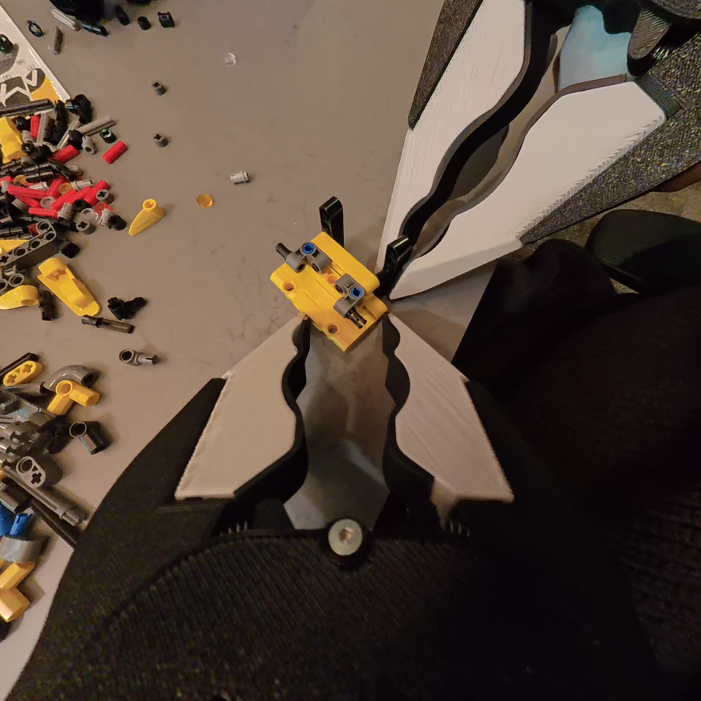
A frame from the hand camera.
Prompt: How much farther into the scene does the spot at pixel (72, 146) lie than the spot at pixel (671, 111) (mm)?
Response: Taking the spot at pixel (671, 111) as the reference, the spot at pixel (72, 146) is farther away by 106 mm.

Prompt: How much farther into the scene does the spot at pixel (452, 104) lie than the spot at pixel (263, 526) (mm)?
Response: Taking the spot at pixel (263, 526) as the reference, the spot at pixel (452, 104) is farther away by 48 mm.

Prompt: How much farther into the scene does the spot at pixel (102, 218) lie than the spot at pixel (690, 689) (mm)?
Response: Taking the spot at pixel (690, 689) as the reference, the spot at pixel (102, 218) is farther away by 73 mm.

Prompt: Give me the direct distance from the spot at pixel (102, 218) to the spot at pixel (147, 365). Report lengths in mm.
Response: From the spot at pixel (102, 218) to the spot at pixel (147, 365) it is 91 mm.

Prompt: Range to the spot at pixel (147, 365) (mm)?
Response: From the viewpoint of this photo, the spot at pixel (147, 365) is 148 mm away.

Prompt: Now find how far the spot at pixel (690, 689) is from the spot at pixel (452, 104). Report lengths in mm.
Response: As the crow flies, the spot at pixel (452, 104) to the spot at pixel (690, 689) is 205 mm.

